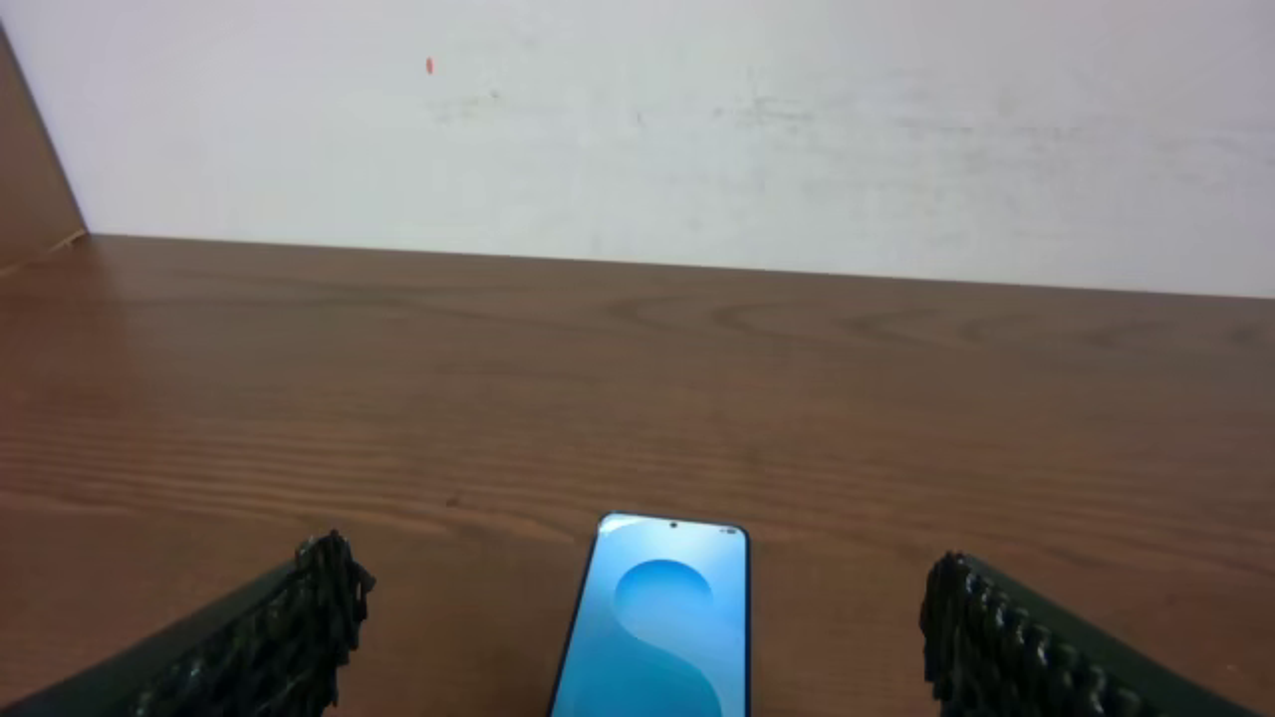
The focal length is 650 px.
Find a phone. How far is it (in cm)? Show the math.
Position in the image: (658, 638)
Edges: (574, 615), (748, 615)
Size in the image = 748 - 574 = 174 px
Actual size ≈ 7.4 cm
Depth = focal length · actual size / size in the image = 650 · 7.4 / 174 = 27.6 cm
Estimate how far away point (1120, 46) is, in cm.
51.7
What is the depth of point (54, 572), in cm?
28.8
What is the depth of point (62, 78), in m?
0.547
